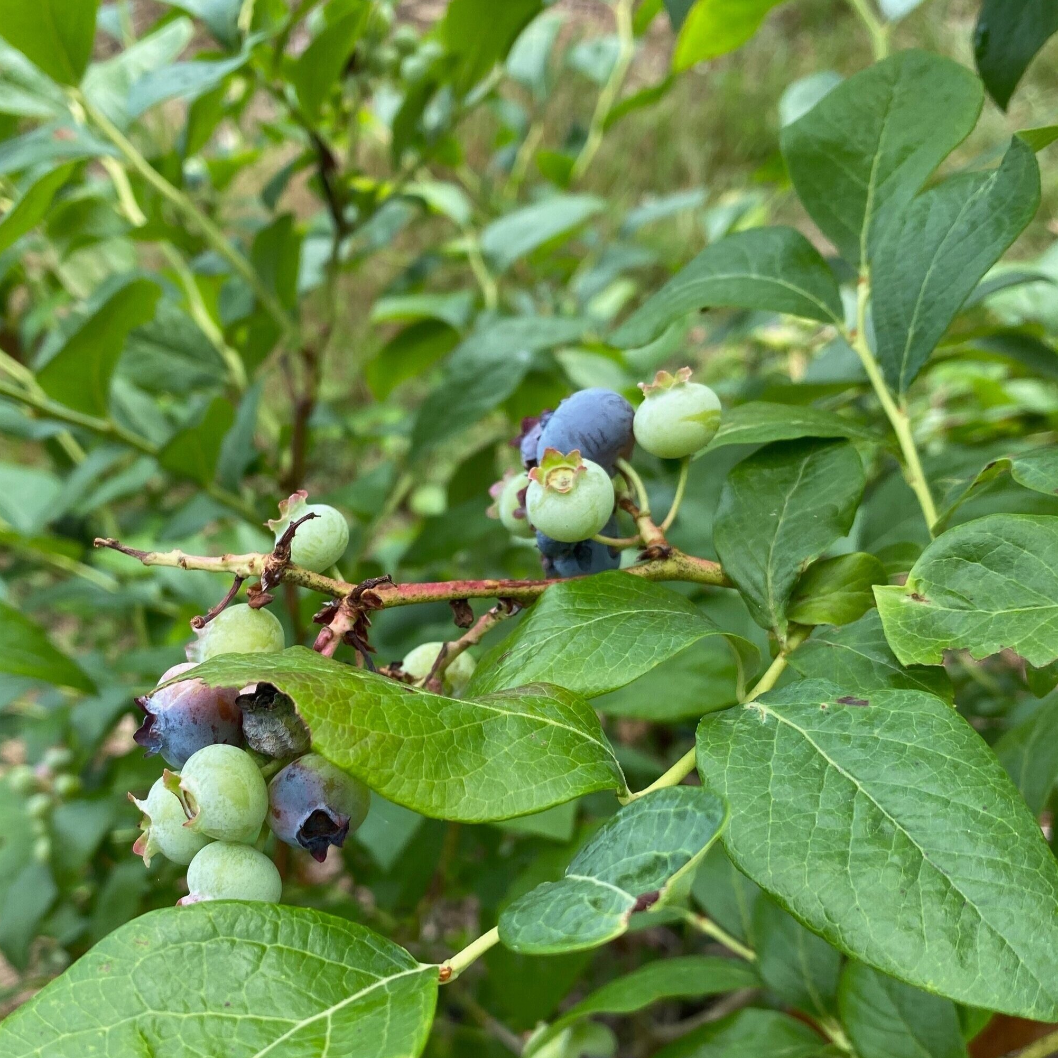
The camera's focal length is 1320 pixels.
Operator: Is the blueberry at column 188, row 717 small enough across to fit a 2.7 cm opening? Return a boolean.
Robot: true
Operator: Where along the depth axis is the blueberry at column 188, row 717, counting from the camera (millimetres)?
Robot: 158 mm
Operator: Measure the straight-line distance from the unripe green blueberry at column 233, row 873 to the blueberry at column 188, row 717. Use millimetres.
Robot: 19 mm
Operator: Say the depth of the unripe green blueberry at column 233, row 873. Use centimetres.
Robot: 15.5 cm
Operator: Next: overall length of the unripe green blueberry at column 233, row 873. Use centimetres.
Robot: 1.1 cm
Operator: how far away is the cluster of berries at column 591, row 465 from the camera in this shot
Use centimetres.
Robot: 17.2 cm
